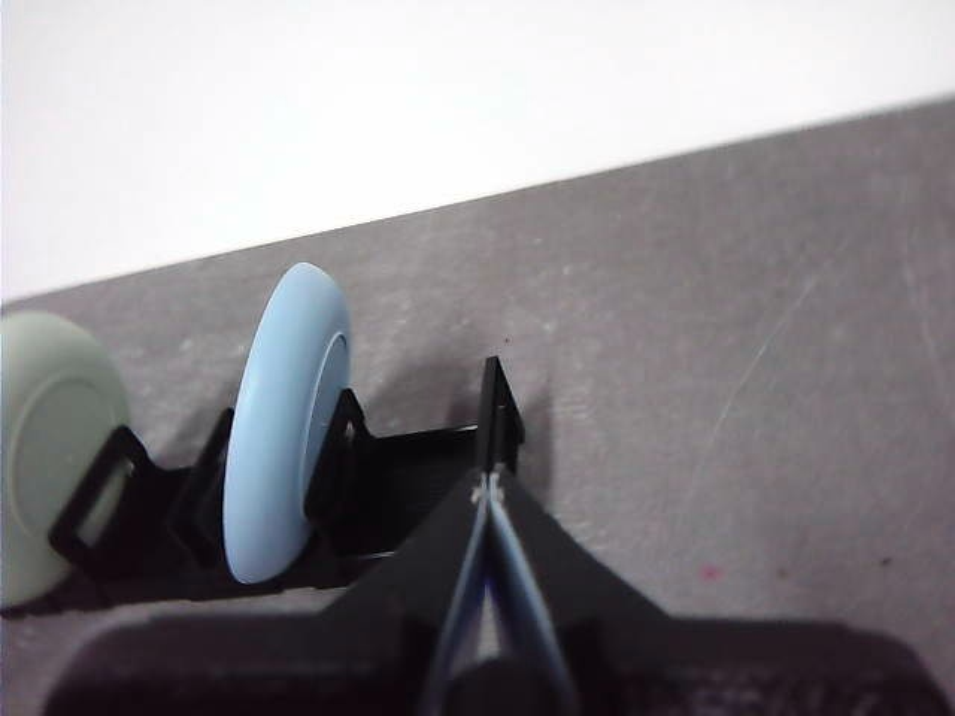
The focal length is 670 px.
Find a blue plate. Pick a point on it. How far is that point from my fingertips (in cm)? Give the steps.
Where the fingertips would meet: at (488, 485), depth ≈ 13.4 cm
Blue plate: at (284, 419), depth ≈ 34.4 cm
Ahead = object depth - fingertip depth = 34.4 - 13.4 = 21.0 cm
Right of the fingertips ≈ -10.5 cm
Down from the fingertips ≈ 0.7 cm
Straight-line distance = √(ahead² + right² + down²) = √(21.0² + (-10.5)² + 0.7²) = 23.5 cm
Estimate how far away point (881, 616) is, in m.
0.339
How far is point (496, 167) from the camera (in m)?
0.799
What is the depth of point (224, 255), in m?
0.886
